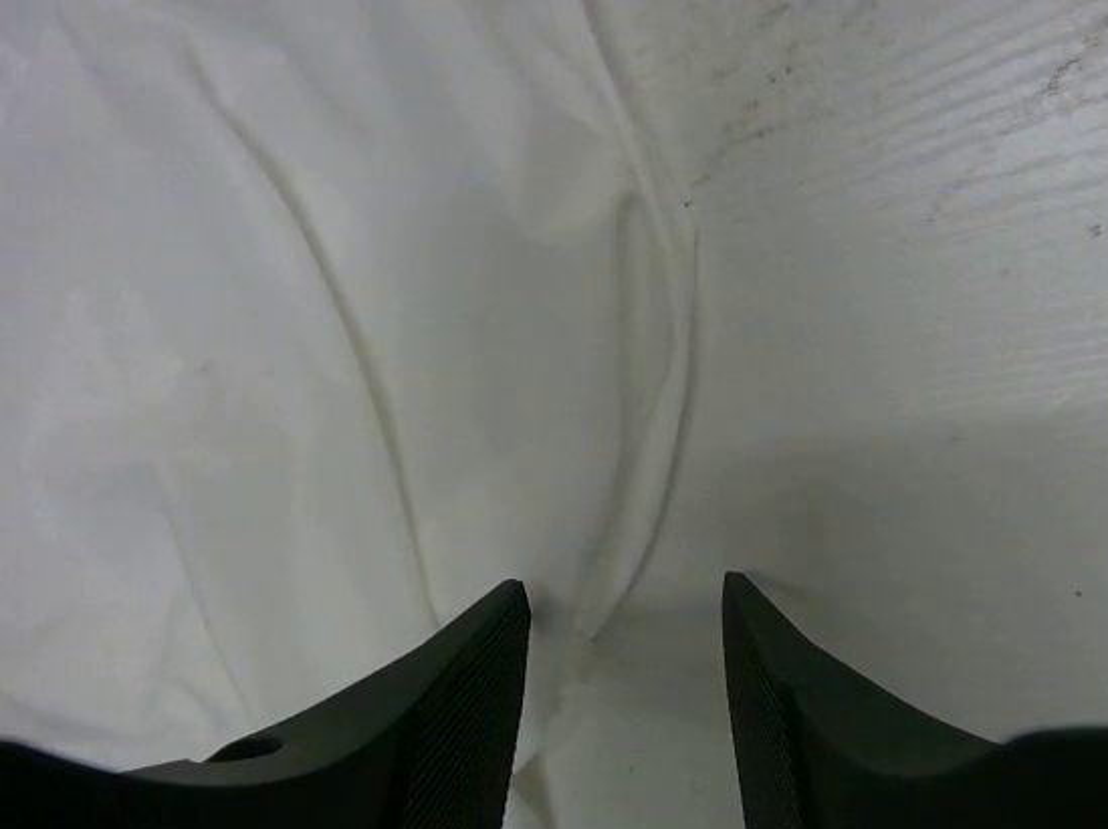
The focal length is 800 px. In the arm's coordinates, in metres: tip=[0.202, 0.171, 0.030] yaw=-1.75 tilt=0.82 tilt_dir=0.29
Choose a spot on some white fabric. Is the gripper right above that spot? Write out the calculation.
White fabric: pixel (348, 261)
Where the gripper would land: (658, 574)
Offset right in the image ~ -0.075 m
Offset up in the image ~ 0.067 m
Image right, in the arm's axes = (cos(yaw), sin(yaw)) = (cos(-1.75), sin(-1.75)) = (-0.178, -0.984)
Image up, in the arm's axes = (-sin(yaw), cos(yaw)) = (0.984, -0.178)
Move = offset right * image right + offset up * image up = -0.075 * (-0.178, -0.984) + 0.067 * (0.984, -0.178) = (0.079, 0.062) m
Goal = tip + move = (0.202, 0.171) + (0.079, 0.062) = (0.281, 0.233) m
Distance to move = sqrt(0.079**2 + 0.062**2) = 0.100 m
Lined up (within 0.02 m)? 0.100 >= 0.02, so no
